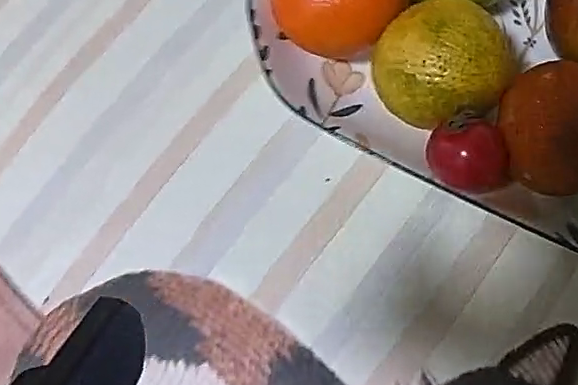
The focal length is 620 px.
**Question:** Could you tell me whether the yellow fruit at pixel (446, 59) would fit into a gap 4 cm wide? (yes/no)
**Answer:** no

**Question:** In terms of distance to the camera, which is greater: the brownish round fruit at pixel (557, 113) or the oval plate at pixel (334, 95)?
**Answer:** the oval plate

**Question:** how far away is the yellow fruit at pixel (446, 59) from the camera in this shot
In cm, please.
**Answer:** 23.5 cm

